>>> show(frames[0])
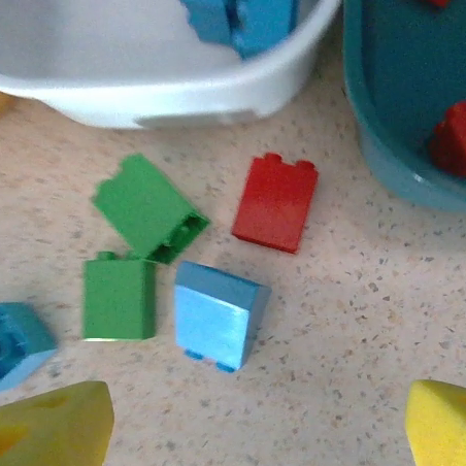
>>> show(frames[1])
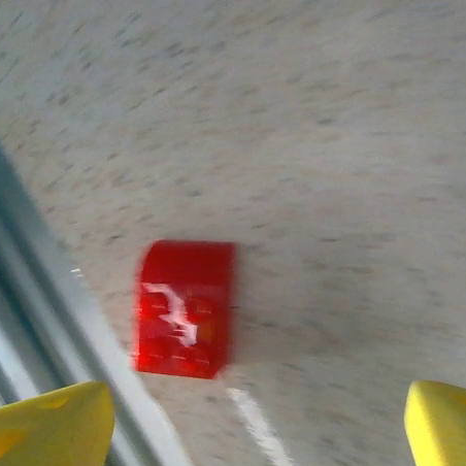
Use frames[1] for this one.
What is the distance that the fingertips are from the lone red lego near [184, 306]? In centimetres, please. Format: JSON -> {"value_cm": 5.7}
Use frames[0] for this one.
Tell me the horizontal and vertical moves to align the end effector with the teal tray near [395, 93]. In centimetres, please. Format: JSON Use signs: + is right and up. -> {"right_cm": 6.6, "up_cm": 5.5}
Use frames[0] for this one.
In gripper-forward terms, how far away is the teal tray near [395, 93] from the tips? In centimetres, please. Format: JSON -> {"value_cm": 13.6}
